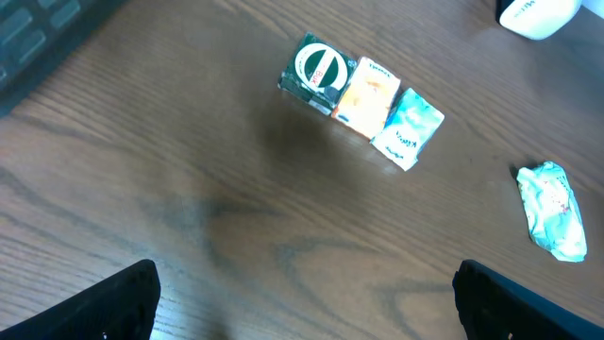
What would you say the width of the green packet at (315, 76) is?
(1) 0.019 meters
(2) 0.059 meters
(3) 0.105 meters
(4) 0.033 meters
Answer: 2
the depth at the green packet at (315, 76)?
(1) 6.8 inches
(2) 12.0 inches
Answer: 2
